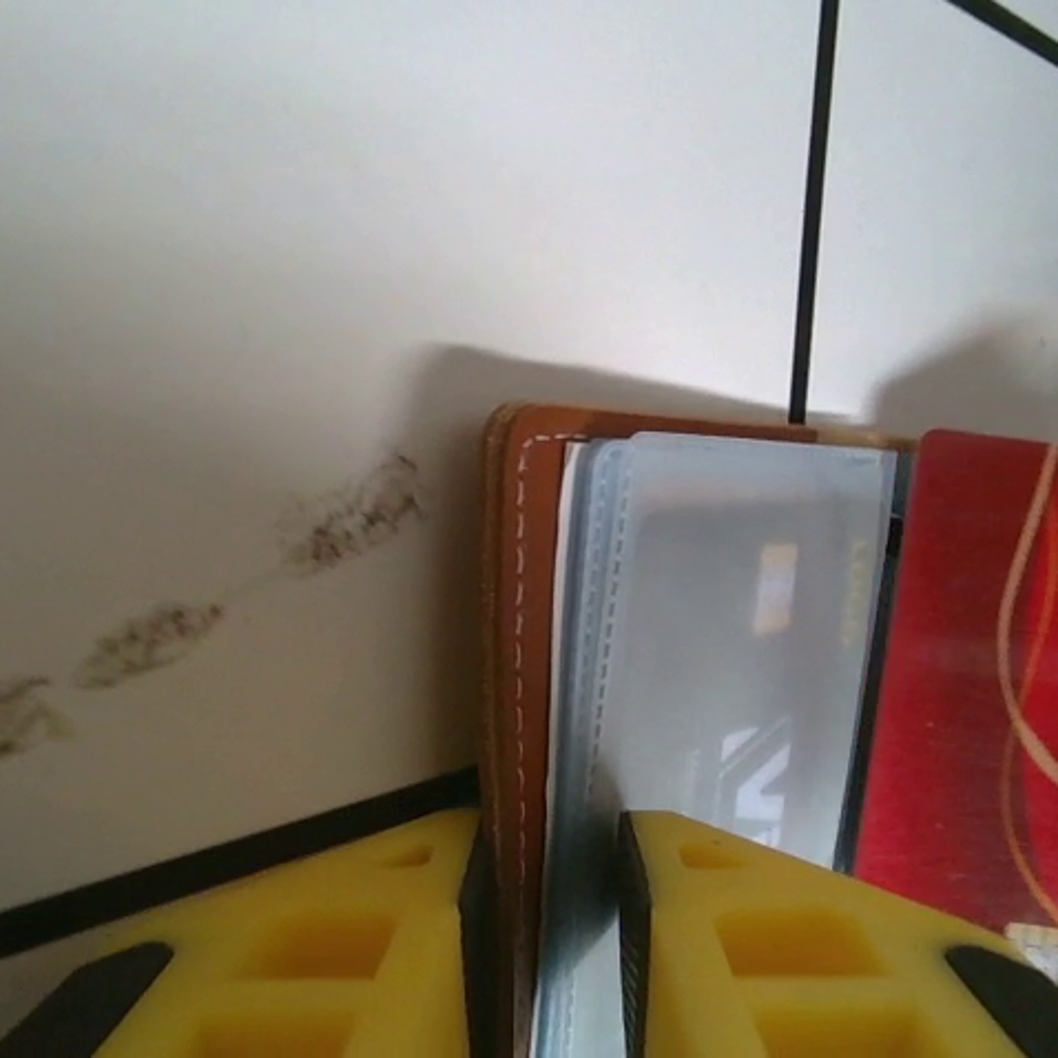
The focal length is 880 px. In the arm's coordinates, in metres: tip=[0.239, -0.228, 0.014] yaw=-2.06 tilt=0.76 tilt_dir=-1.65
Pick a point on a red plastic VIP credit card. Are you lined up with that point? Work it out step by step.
Red plastic VIP credit card: at (1036, 658)
Going straight down, the gripper lands at: (557, 850)
Offset right in the image ≈ 0.073 m
Offset up in the image ≈ 0.010 m
Image right, in the arm's axes = (cos(yaw), sin(yaw)) = (cos(-2.06), sin(-2.06)) = (-0.470, -0.883)
Image up, in the arm's axes = (-sin(yaw), cos(yaw)) = (0.883, -0.470)
Move = offset right * image right + offset up * image up = 0.073 * (-0.470, -0.883) + 0.010 * (0.883, -0.470) = (-0.025, -0.069) m
Goal = tip + move = (0.239, -0.228) + (-0.025, -0.069) = (0.214, -0.297) m
Length of the move = sqrt((-0.025)^2 + (-0.069)^2) = 0.073 m
Lined up (within 0.02 m)? 0.073 >= 0.02, so no
